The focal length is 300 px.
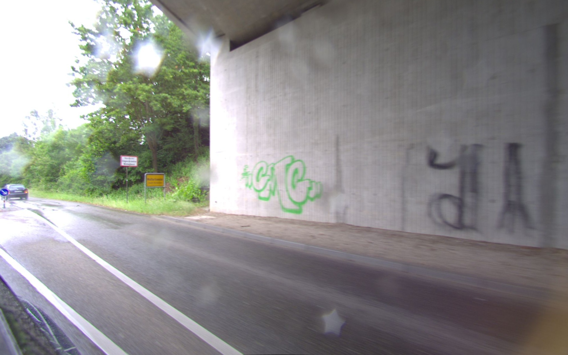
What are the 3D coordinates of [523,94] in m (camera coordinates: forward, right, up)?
(5.57, 4.60, 1.50)

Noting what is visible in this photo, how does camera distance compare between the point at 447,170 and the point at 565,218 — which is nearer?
the point at 565,218

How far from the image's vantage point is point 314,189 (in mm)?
9008

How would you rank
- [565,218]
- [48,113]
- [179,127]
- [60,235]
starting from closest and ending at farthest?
[565,218] → [60,235] → [179,127] → [48,113]

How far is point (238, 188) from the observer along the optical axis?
11.7m

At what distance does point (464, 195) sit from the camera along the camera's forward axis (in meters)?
6.23

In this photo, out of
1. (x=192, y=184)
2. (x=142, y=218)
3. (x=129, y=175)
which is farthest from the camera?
(x=129, y=175)

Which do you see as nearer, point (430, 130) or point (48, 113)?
point (430, 130)

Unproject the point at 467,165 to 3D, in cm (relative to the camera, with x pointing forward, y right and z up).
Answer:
(624, 397, 22)

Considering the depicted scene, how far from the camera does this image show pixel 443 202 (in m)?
6.52

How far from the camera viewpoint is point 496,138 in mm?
5827

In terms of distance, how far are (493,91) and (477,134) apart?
2.81 ft

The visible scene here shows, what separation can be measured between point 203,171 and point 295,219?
11.1 metres

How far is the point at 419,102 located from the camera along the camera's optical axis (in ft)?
22.5

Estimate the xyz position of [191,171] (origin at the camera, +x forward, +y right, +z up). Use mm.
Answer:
(21175, -6288, 336)

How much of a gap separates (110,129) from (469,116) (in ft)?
61.8

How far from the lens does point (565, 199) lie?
204 inches

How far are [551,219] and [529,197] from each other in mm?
485

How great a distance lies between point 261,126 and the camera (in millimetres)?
10718

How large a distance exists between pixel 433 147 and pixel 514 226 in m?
2.11

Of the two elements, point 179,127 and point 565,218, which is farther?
point 179,127

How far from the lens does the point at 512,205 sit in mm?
5706

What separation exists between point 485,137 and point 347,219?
3.72 m
